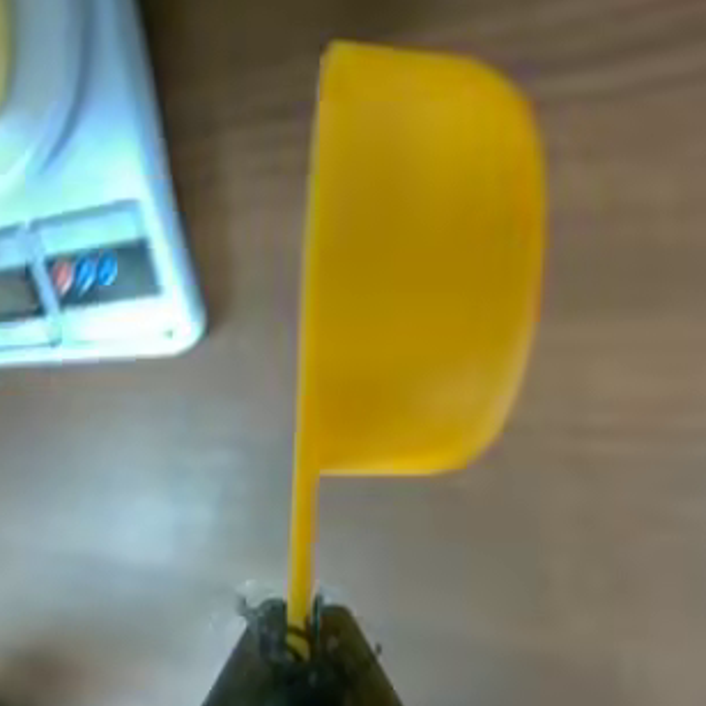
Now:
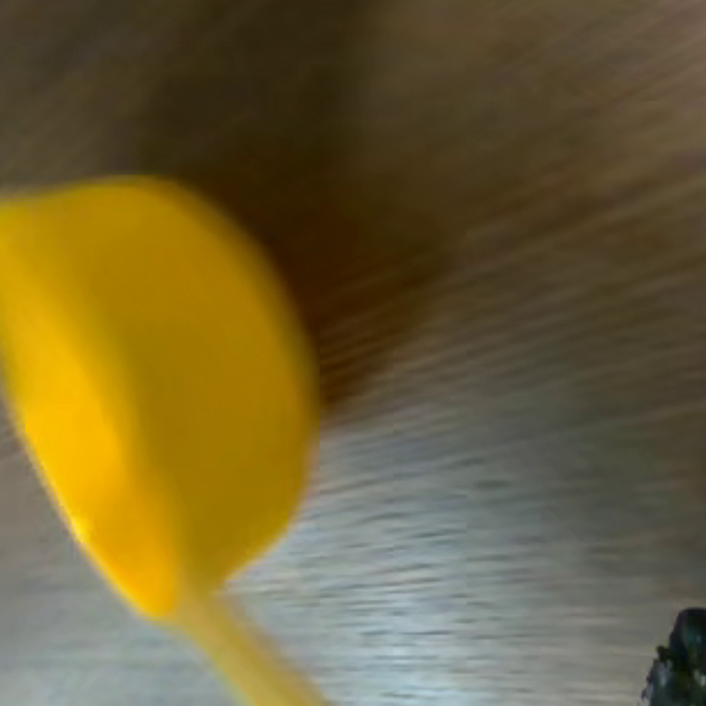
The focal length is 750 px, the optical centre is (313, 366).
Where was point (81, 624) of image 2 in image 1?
[282, 476]
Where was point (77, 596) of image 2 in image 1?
[290, 457]
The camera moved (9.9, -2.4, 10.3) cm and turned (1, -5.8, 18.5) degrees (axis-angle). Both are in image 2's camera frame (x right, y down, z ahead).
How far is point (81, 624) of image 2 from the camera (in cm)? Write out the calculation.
Match in image 1: (282, 476)
Lens distortion: small
Without the rotation = (282, 476) rotated by (-1, 5.8, -18.5) degrees = (396, 482)
Parallax in x = 396 - 81 = 315 px
Pixels from centre = 396 - 313 = 83 px
Depth = (focal length * move right - pixels from centre * move ahead) / parallax = (750 * 9.9 - 83 * 10.3) / 315 = (7425 - 854.9) / 315 = 6570.1 / 315 = 20.9 cm
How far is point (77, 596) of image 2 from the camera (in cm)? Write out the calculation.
Match in image 1: (290, 457)
Lens distortion: small
Without the rotation = (290, 457) rotated by (-1, 5.8, -18.5) degrees = (397, 461)
Parallax in x = 397 - 77 = 320 px
Pixels from centre = 397 - 313 = 84 px
Depth = (focal length * move right - pixels from centre * move ahead) / parallax = (750 * 9.9 - 84 * 10.3) / 320 = (7425 - 865.2) / 320 = 6559.8 / 320 = 20.5 cm
